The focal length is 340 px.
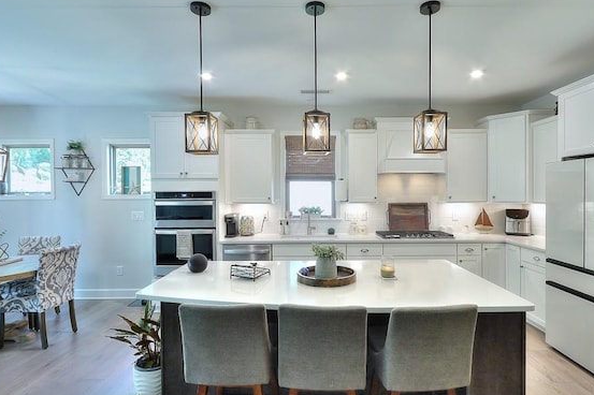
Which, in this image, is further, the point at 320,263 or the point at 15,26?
the point at 15,26

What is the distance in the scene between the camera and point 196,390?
2245mm

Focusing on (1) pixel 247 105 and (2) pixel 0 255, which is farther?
(1) pixel 247 105

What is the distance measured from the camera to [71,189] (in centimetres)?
501

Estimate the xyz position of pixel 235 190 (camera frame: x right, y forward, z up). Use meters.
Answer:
(-0.81, 4.56, 0.09)

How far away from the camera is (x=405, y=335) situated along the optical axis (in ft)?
5.19

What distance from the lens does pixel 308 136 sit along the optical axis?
2375mm

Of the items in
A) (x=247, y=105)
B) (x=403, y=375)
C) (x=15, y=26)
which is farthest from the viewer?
(x=247, y=105)

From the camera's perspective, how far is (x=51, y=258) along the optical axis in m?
3.42

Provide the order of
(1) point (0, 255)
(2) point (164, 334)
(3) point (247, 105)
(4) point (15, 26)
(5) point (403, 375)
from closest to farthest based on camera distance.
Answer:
(5) point (403, 375), (2) point (164, 334), (4) point (15, 26), (1) point (0, 255), (3) point (247, 105)

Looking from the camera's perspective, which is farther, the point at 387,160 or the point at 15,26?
the point at 387,160

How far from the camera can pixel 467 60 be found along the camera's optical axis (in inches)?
125

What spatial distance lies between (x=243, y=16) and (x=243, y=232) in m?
2.80

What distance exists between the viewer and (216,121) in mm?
2509

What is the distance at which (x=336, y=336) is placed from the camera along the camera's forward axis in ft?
5.22

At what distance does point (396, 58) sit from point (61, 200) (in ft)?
16.0

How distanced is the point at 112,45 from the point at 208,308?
2539mm

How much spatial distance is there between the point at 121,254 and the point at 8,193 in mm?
1864

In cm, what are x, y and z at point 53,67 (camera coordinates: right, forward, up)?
(-242, 353, 130)

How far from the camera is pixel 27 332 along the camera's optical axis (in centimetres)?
375

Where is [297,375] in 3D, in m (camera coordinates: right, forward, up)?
(0.00, 1.65, -0.88)

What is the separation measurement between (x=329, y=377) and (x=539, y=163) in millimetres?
3798

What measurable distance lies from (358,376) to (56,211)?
508 cm
